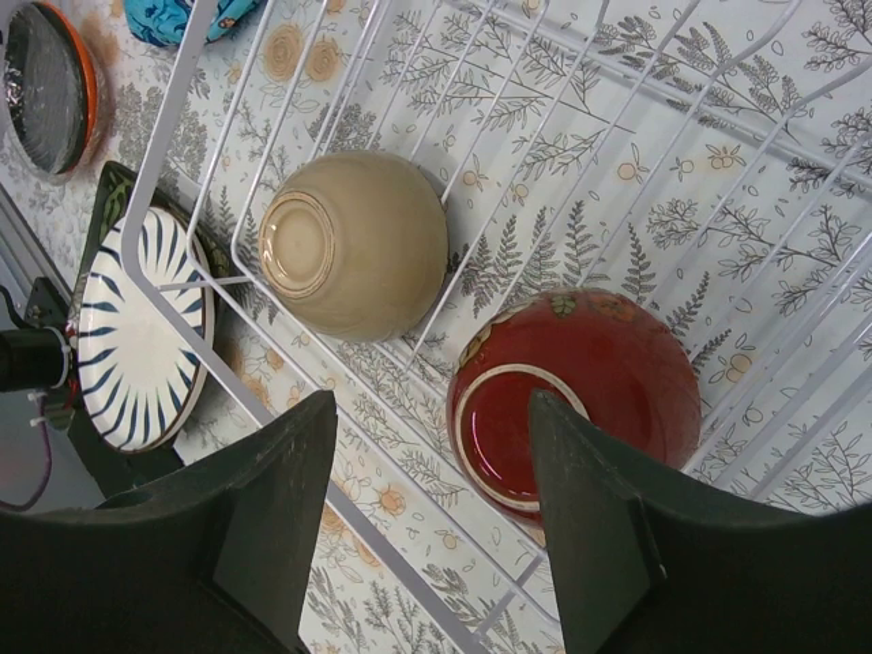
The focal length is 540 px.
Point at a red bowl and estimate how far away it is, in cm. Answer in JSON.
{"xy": [589, 346], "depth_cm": 20.9}
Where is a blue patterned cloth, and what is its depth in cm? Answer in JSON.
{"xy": [156, 21], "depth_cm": 41.1}
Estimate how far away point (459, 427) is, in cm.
22.5
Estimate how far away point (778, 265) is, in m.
0.234
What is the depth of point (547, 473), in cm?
12.4
